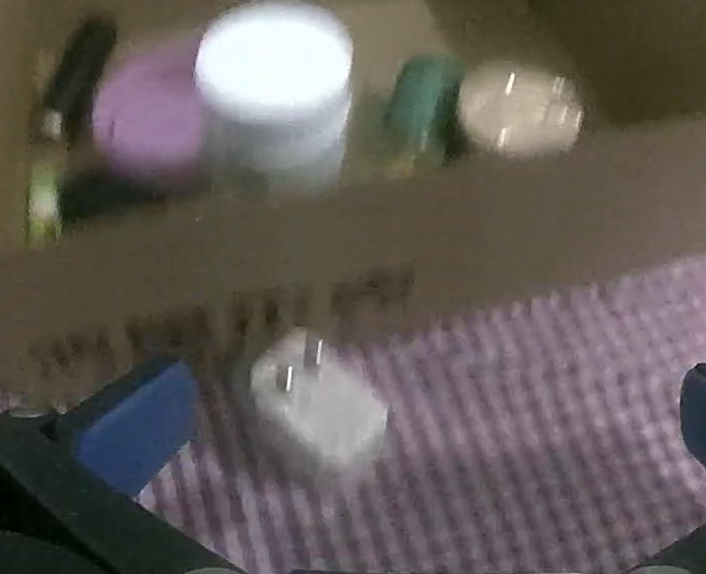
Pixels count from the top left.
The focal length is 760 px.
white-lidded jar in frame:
yes
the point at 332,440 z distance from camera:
23.4 cm
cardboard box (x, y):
334,251
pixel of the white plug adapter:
319,413
